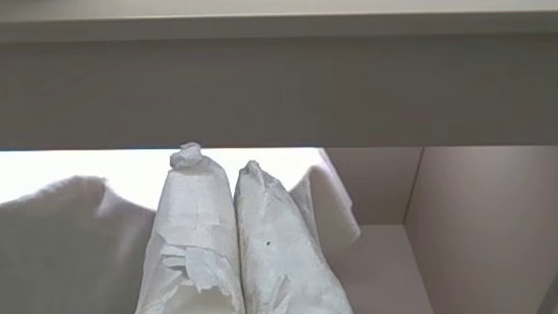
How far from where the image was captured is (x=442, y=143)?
0.50 meters

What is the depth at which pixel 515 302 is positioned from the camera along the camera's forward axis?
2.198 ft

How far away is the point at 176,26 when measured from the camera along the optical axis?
0.41 meters

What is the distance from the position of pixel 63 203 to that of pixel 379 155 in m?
0.47

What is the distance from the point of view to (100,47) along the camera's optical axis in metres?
0.42

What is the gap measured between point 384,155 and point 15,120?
0.60 m

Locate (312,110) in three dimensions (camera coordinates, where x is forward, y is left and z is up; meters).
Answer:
(0.468, -0.020, 0.031)

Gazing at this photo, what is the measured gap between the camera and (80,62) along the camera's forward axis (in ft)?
1.38

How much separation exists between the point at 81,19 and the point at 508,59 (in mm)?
275

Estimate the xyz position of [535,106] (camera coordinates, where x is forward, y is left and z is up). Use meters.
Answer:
(0.490, -0.172, 0.033)

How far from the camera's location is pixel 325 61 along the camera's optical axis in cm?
44.4

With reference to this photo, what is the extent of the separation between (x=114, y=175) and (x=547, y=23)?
1.336 ft

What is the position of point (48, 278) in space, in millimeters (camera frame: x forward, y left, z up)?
(671, 250, -130)

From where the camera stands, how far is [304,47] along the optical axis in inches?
17.13

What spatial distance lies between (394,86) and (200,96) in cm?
13.0

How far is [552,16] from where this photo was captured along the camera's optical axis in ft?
1.45

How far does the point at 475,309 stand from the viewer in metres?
0.76

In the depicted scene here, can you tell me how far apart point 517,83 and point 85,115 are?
0.29 m
